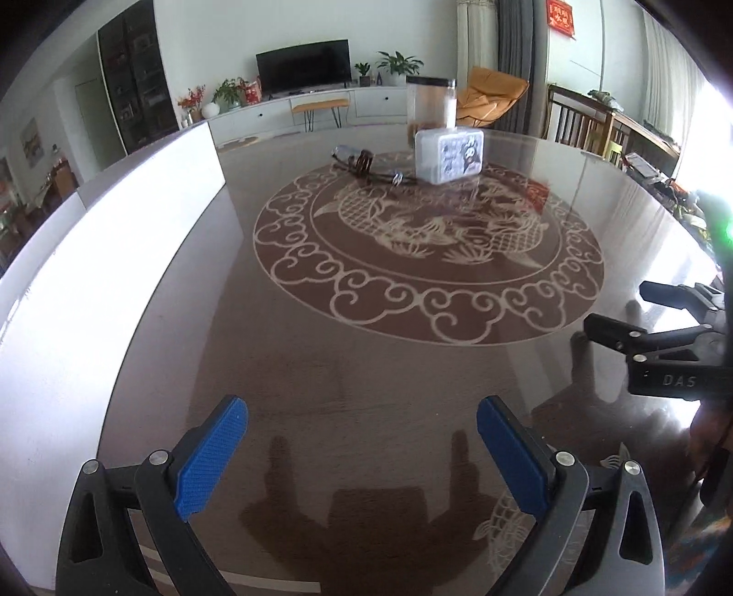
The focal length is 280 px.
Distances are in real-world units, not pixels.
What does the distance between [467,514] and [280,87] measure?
124.34 inches

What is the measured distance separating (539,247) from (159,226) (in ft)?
1.139

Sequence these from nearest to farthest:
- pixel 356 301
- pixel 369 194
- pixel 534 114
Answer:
pixel 356 301, pixel 369 194, pixel 534 114

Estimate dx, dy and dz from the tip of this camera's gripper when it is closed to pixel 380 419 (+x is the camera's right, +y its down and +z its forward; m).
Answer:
(0.011, 0.014, 0.000)

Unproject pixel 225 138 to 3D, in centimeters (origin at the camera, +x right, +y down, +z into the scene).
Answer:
(-136.8, -182.7, 221.3)

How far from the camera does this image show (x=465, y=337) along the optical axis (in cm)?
15.6

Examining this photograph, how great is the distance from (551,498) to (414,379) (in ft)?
0.315

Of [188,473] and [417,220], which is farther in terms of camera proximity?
[417,220]

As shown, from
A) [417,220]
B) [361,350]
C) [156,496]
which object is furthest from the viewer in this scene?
[417,220]

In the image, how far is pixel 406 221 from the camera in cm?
23.4

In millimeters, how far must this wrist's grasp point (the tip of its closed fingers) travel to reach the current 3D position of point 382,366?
23

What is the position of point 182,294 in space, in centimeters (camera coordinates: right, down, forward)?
(-14.5, -1.9, 19.8)

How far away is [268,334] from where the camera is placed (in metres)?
0.167

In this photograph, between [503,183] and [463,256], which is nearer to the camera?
[463,256]

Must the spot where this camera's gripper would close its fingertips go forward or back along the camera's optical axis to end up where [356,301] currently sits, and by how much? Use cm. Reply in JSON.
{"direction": "forward", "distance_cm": 4.8}

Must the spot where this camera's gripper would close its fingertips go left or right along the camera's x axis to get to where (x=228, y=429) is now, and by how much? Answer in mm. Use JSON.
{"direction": "left", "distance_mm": 49}

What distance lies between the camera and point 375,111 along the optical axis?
216.0 cm

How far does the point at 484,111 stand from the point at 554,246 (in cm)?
180.1

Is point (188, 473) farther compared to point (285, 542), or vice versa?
point (285, 542)

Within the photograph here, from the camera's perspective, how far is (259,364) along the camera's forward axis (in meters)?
0.154

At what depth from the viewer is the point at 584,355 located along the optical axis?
0.138 m

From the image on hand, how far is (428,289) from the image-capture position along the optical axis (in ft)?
0.593

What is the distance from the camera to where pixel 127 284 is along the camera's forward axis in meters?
0.167

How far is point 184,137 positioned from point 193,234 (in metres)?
0.119

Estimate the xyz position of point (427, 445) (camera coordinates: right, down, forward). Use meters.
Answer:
(0.032, 0.060, 0.120)

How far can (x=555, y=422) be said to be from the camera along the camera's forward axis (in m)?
0.117

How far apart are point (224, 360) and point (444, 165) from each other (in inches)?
10.79
